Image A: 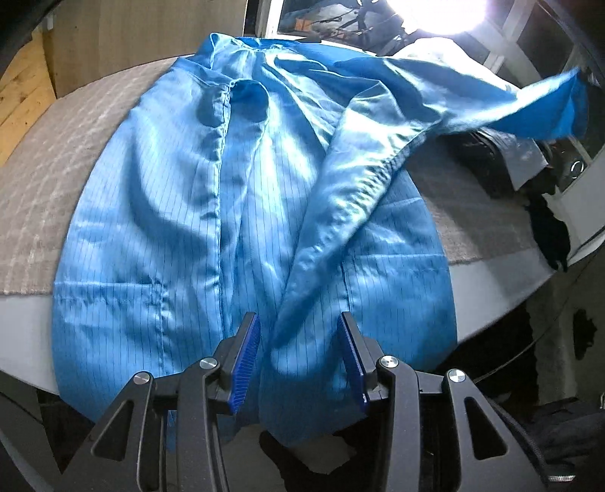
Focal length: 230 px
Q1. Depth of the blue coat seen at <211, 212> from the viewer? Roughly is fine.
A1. 0.13 m

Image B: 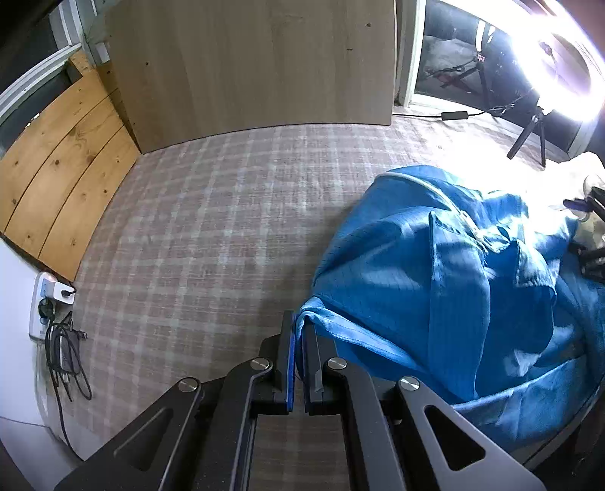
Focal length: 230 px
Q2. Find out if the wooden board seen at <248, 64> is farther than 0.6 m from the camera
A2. no

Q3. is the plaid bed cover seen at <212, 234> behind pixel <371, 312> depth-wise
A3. yes

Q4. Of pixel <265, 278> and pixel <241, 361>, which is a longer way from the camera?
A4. pixel <265, 278>

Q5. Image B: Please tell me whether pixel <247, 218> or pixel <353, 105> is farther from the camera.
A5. pixel <353, 105>

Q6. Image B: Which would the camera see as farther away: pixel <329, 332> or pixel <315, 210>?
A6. pixel <315, 210>

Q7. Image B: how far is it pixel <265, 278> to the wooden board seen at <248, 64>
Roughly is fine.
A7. 0.35 m

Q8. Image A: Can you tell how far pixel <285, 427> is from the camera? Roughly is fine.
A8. 0.10 m

